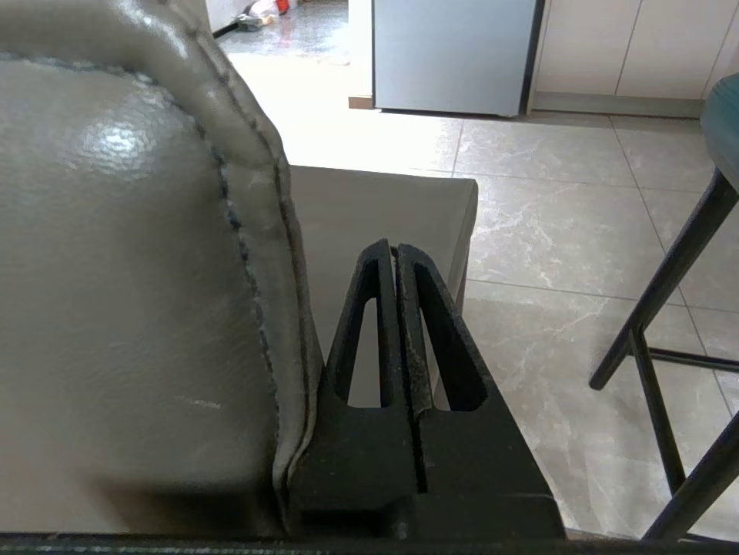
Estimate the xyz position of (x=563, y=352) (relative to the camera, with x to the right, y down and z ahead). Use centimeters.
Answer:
(41.8, 16.3, 109.0)

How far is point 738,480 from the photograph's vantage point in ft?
2.85

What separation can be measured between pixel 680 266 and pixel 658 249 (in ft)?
2.33

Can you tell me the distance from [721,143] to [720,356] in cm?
68.2

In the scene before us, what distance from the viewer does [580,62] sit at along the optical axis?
2.05 metres

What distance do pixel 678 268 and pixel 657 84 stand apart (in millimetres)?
1619

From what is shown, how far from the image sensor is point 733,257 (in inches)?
54.04

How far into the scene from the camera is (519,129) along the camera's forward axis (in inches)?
79.34

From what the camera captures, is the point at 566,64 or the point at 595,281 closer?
the point at 595,281

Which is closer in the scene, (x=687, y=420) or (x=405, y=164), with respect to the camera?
(x=687, y=420)

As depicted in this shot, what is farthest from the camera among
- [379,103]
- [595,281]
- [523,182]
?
[379,103]

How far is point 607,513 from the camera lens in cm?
81.7

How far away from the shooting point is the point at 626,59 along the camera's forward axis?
200.1 centimetres

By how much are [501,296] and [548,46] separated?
4.378 ft

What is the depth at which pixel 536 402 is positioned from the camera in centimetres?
98.5

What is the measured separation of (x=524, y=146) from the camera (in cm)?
188.9

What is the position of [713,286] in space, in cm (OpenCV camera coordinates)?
(86.6, 2.2, 127.5)

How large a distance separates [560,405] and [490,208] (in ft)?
2.40

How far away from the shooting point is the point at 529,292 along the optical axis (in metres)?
1.25

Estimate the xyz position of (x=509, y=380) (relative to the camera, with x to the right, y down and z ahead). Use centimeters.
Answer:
(28.4, 21.1, 102.8)

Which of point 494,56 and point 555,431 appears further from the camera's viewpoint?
point 494,56

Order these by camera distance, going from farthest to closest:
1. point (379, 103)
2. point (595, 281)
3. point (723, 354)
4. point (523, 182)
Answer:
point (379, 103) > point (523, 182) > point (595, 281) > point (723, 354)

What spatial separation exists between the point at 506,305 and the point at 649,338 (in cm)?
31.8
